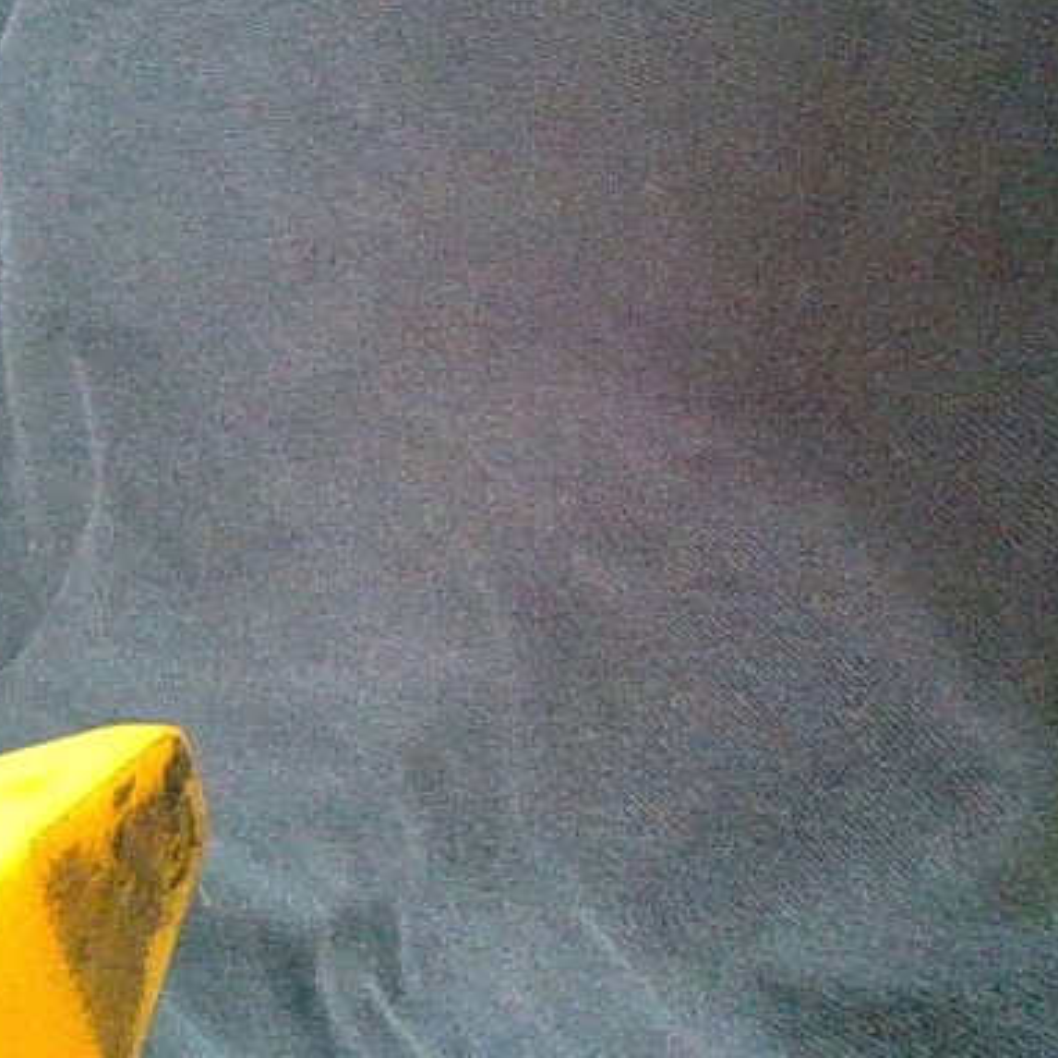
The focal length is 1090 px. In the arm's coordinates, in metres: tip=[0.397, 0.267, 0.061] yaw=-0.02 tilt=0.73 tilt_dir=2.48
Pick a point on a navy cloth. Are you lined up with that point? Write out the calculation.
Navy cloth: at (330, 228)
Going straight down, the gripper lands at: (779, 724)
Offset right in the picture ≈ -0.067 m
Offset up in the picture ≈ 0.052 m
Picture right, in the arm's axes = (cos(yaw), sin(yaw)) = (cos(-0.02), sin(-0.02)) = (1.000, -0.020)
Picture up, in the arm's axes = (-sin(yaw), cos(yaw)) = (0.020, 1.000)
Move = offset right * picture right + offset up * picture up = -0.067 * (1.000, -0.020) + 0.052 * (0.020, 1.000) = (-0.066, 0.053) m
Goal = tip + move = (0.397, 0.267) + (-0.066, 0.053) = (0.331, 0.320) m
Length of the move = sqrt((-0.066)^2 + 0.053^2) = 0.085 m
Lined up (within 0.02 m)? 0.085 >= 0.02, so no
